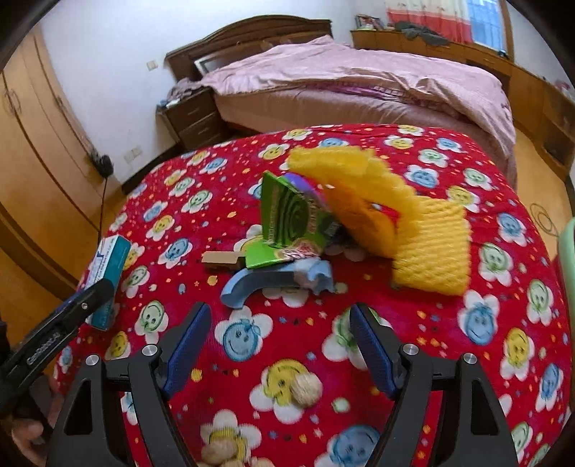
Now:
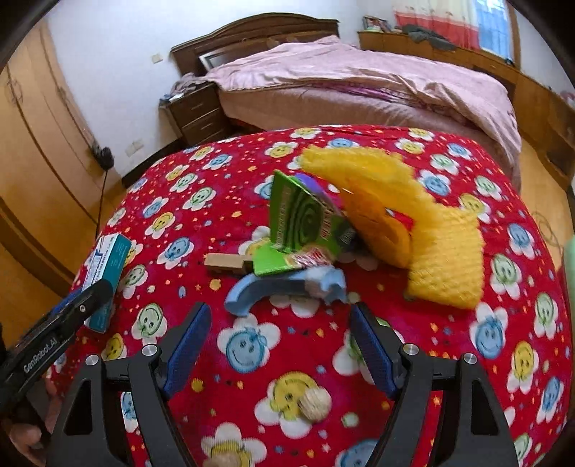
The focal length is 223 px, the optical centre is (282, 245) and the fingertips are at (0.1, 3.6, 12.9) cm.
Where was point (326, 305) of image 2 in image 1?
[315, 295]
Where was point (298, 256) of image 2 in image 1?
[287, 250]
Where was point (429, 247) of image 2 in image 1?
[414, 237]
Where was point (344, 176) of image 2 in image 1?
[326, 174]
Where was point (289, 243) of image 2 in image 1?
[280, 239]
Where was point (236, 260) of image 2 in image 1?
[231, 256]
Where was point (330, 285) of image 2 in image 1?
[316, 275]
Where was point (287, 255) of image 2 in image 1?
[277, 250]
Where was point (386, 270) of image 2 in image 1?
[374, 261]
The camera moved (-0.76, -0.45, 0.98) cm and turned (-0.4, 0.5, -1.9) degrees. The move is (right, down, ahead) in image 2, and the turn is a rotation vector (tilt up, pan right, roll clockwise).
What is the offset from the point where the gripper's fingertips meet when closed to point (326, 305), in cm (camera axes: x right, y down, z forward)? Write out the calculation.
In image 1: (315, 295)
Lens distortion: small
Without the rotation = (315, 295) rotated by (0.4, -0.5, 1.9) degrees = (311, 294)
Shift in x = 311 - 326 = -15 px
Pixels from centre = 311 - 282 = 29 px
Depth = (focal length * move right - pixels from centre * move ahead) / shift = (223 * (-0.76) - 29 * 0.98) / (-15) = (-169.48 - 28.42) / (-15) = -197.9 / (-15) = 13.2 cm
Right of the camera ~ 2.7 cm
Down from the camera ~ 3.7 cm
From the fingertips = (right, down, depth) - fingertips = (2.7, 3.7, 13.2) - (0.1, 3.6, 12.9) = (2.6, 0.1, 0.3) cm
Between the fingers? maybe
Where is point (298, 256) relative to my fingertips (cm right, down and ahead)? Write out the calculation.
In image 1: (287, 250)
Lens distortion: small
Without the rotation = (287, 250) rotated by (0.4, -0.5, 1.9) degrees = (285, 249)
Shift in x = 285 - 298 = -13 px
Pixels from centre = 285 - 282 = 3 px
Depth = (focal length * move right - pixels from centre * move ahead) / shift = (223 * (-0.76) - 3 * 0.98) / (-13) = (-169.48 - 2.94) / (-13) = -172.42 / (-13) = 13.3 cm
Right of the camera = (x - centre x) * depth / focal length = (298 - 282) * 13.3 / 223 = 1.0 cm
Down from the camera = (y - centre y) * depth / focal length = (256 - 245) * 13.3 / 223 = 0.7 cm
From the fingertips = (right, down, depth) - fingertips = (1.0, 0.7, 13.3) - (0.1, 3.6, 12.9) = (0.9, -2.9, 0.4) cm
Between the fingers? no
